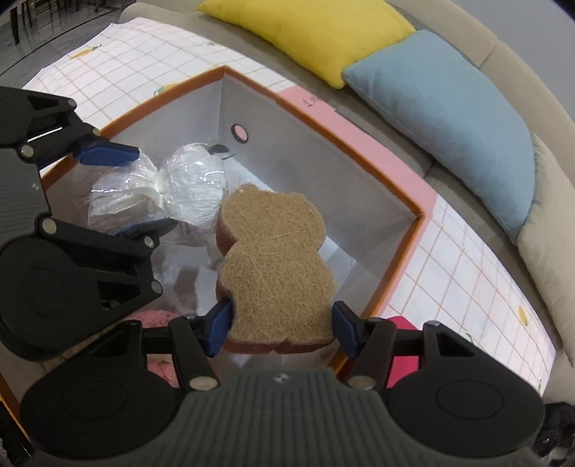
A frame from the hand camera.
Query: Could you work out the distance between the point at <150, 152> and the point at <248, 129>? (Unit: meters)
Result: 0.095 meters.
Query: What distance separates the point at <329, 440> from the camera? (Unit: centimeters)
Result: 4.0 centimeters.
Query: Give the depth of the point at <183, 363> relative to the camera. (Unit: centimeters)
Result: 6.4 centimeters.
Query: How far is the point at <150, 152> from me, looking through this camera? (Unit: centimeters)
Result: 20.6 centimeters.
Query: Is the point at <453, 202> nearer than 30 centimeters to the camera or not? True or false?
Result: False.
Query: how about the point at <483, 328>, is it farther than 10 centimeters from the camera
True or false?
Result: True.
